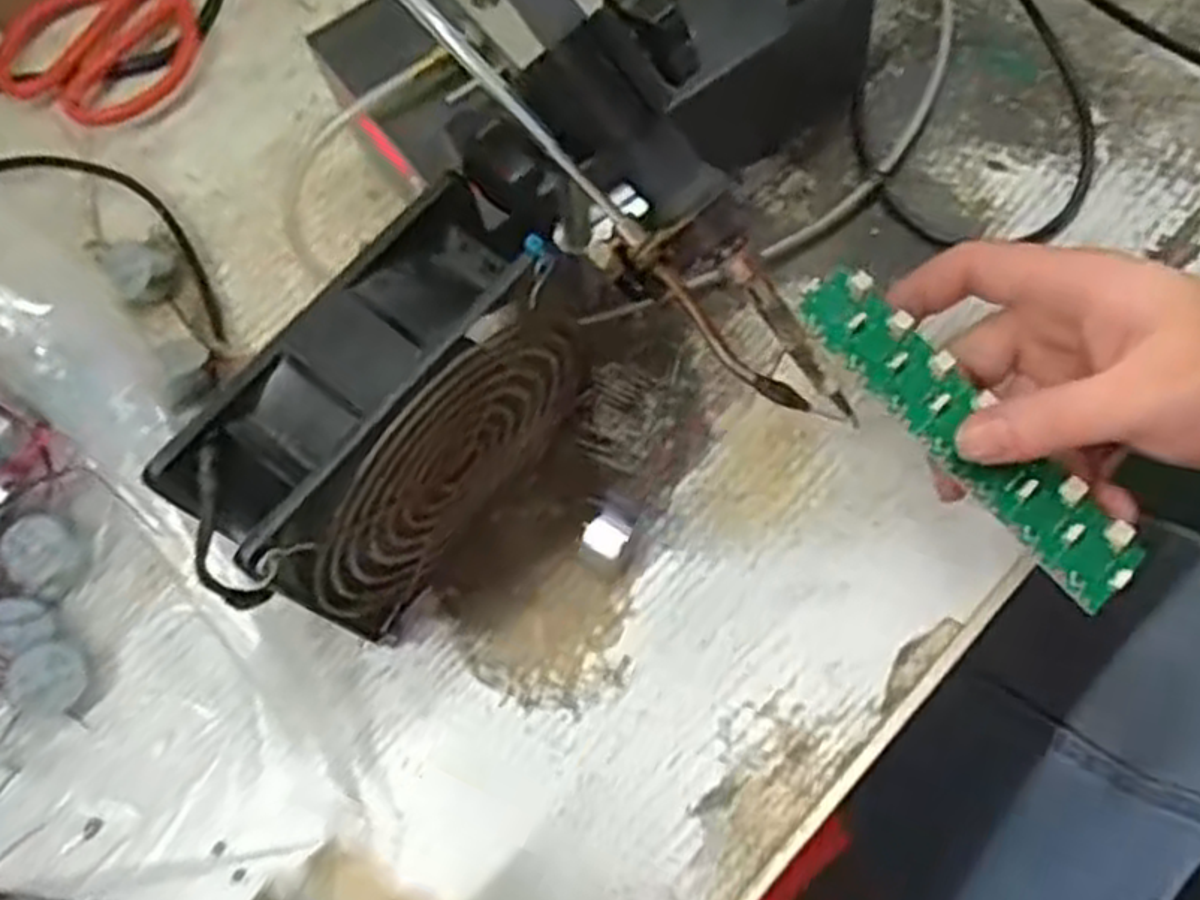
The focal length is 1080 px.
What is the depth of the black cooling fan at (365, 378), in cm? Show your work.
Edges: (218, 594), (561, 253)
Physical size ≈ 15.3 cm
Size in the image = √((561 − 218)² + (594 − 253)²) = 484 px
Depth = focal length × physical size ÷ size in the image = 1080 × 15.3 ÷ 484 = 34.1 cm
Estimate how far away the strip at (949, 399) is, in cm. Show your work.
Edges: (815, 279), (1125, 589)
Physical size ≈ 14.5 cm
Size in the image = √((1125 − 815)² + (589 − 279)²) = 438 px
Depth = focal length × physical size ÷ size in the image = 1080 × 14.5 ÷ 438 = 35.8 cm
